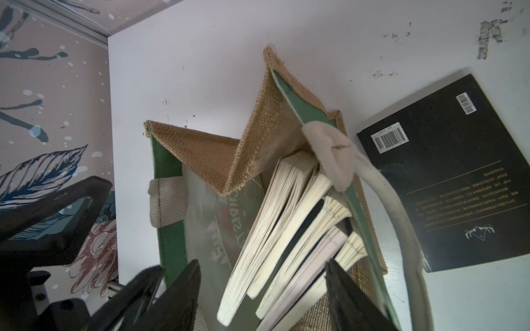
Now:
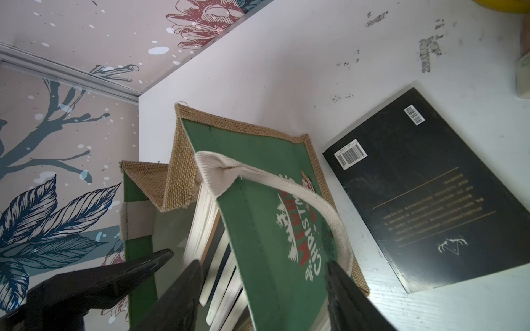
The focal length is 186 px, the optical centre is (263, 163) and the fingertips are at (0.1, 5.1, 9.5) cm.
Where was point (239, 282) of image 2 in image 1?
[310, 276]
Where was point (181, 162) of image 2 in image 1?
[253, 132]
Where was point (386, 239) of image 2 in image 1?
[415, 223]
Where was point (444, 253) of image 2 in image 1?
[470, 239]
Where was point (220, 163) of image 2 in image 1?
[333, 140]
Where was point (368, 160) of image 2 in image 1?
[409, 145]
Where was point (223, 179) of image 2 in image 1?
[339, 162]
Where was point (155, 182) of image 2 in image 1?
[191, 153]
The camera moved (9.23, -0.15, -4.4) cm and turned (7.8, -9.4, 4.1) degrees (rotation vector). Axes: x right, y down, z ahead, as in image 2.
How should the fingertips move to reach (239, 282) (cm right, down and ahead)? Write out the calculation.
In image 1: (310, 276)
Lens distortion: small
With the camera's turn undone = (310, 276) rotated by (-7.8, 9.4, -4.1) degrees = (362, 318)
Shift in x = 362 − 239 = 123 px
Pixels from centre = 362 − 263 = 99 px
Depth = (focal length × move right − pixels from centre × move ahead) ÷ shift = (186 × 9.23 − 99 × (-4.4)) ÷ 123 = (1716.78 − (-435.6)) ÷ 123 = 2152.38 ÷ 123 = 17.5 cm
Right of the camera ≈ -2.2 cm
Down from the camera ≈ 10.4 cm
From the fingertips = (right, down, depth) − fingertips = (-2.2, 10.4, 17.5) − (0.1, 5.1, 9.5) = (-2.3, 5.3, 8.0) cm
Between the fingers? no
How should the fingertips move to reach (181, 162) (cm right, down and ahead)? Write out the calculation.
In image 1: (253, 132)
Lens distortion: small
With the camera's turn undone = (253, 132) rotated by (-7.8, 9.4, -4.1) degrees = (282, 157)
Shift in x = 282 − 181 = 101 px
Pixels from centre = 282 − 263 = 19 px
Depth = (focal length × move right − pixels from centre × move ahead) ÷ shift = (186 × 9.23 − 19 × (-4.4)) ÷ 101 = (1716.78 − (-83.6)) ÷ 101 = 1800.38 ÷ 101 = 17.8 cm
Right of the camera = (x − centre x) × depth ÷ focal length = (181 − 263) × 17.8 ÷ 186 = -7.8 cm
Down from the camera = (y − centre y) × depth ÷ focal length = (162 − 163) × 17.8 ÷ 186 = -0.1 cm
From the fingertips = (right, down, depth) − fingertips = (-7.8, -0.1, 17.8) − (0.1, 5.1, 9.5) = (-7.9, -5.2, 8.3) cm
Between the fingers? no
